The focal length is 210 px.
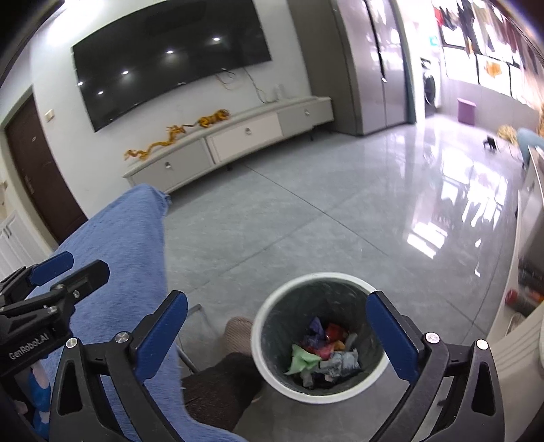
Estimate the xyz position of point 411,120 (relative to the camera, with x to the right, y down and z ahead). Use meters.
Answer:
(1.559, -1.288, 1.803)

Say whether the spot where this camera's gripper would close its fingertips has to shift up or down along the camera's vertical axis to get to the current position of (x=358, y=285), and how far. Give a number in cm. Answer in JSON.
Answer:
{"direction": "down", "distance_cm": 6.3}

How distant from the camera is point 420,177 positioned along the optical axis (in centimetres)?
102.0

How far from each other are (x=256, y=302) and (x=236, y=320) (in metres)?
0.122

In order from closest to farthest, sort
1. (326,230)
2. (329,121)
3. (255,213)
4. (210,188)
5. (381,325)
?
1. (381,325)
2. (326,230)
3. (255,213)
4. (210,188)
5. (329,121)

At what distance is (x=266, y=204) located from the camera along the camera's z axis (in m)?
1.127

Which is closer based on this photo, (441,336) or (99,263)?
(99,263)

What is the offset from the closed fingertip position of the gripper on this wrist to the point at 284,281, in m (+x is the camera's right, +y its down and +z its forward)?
(0.025, 0.138, 0.599)

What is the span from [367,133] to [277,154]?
0.902 m

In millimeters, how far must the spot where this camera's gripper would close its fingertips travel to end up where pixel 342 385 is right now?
290

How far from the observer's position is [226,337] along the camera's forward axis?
0.535 metres

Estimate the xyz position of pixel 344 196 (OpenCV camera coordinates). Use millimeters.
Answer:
(352, -185, 1036)

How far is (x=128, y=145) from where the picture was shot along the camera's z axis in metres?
1.226

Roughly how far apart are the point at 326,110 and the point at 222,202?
50.24 inches

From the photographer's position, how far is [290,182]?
4.135 feet

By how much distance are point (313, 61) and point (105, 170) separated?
2062 millimetres

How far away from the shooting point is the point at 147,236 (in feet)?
0.975

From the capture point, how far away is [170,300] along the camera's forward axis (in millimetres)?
95

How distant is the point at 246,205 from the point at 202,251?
37.5cm

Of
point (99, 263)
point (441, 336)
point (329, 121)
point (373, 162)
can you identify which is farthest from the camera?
point (329, 121)

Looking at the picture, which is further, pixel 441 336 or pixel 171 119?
pixel 171 119

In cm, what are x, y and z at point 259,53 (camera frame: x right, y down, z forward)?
(-14.8, -150.5, 129.5)

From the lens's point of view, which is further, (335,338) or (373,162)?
(373,162)

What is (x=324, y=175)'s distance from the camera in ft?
4.060

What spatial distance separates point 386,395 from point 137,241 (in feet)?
2.117

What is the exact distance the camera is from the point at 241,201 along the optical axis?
1216 millimetres

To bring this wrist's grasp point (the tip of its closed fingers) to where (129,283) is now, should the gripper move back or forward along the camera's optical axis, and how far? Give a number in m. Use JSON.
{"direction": "forward", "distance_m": 0.073}
